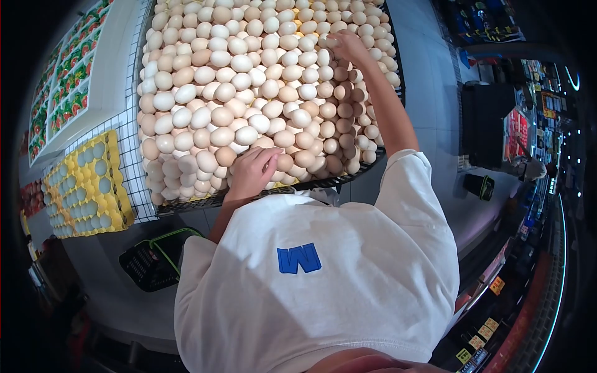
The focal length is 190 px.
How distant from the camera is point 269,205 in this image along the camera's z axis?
326 mm

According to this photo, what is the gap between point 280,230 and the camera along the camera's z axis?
0.968 ft

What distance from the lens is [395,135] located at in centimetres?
32.3

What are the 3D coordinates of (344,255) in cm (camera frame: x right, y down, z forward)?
(4.6, 8.1, 22.7)

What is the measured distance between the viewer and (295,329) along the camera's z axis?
0.494 feet

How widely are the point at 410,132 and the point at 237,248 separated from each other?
0.353 meters

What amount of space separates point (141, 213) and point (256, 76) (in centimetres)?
51.6

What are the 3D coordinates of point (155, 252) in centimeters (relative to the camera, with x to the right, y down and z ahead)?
(-104.3, 42.7, 94.7)

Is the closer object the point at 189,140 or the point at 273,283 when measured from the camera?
the point at 273,283

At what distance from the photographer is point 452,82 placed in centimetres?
152.2

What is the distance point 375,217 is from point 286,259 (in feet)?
0.439

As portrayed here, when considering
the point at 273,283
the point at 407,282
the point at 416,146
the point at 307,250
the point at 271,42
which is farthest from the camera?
the point at 271,42

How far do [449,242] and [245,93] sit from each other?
0.475 meters

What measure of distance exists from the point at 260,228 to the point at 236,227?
37 millimetres

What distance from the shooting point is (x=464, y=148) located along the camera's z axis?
1.935 m

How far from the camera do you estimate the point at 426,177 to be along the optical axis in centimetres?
26.3

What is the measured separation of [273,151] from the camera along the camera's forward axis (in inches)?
13.78

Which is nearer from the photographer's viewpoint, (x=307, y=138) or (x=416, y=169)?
(x=416, y=169)

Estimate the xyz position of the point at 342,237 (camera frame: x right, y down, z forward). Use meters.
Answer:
(0.048, 0.065, 0.253)

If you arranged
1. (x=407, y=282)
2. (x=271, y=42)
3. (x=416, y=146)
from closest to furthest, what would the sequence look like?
(x=407, y=282), (x=416, y=146), (x=271, y=42)

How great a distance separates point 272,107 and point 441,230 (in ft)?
1.384

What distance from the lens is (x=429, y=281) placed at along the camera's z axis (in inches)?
6.11

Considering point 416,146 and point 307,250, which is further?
point 416,146
